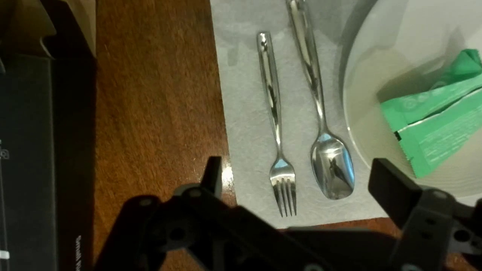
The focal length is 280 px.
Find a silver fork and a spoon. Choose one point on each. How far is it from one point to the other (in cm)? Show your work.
Silver fork: pixel (270, 83), depth ≈ 26.0 cm
Spoon: pixel (331, 166), depth ≈ 27.0 cm
Offset in the image plane ≈ 10.0 cm
Depth offset = 27.0 − 26.0 = 1.0 cm
Distance = √(offset in the image plane² + depth offset²) = √(10.0² + 1.0²) = 10.0 cm
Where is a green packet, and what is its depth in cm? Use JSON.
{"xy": [444, 124], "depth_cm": 24.0}
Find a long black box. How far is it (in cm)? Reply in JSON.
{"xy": [26, 157], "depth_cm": 21.4}
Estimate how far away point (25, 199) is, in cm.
22.4
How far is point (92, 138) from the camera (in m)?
0.274
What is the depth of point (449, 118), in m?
0.238
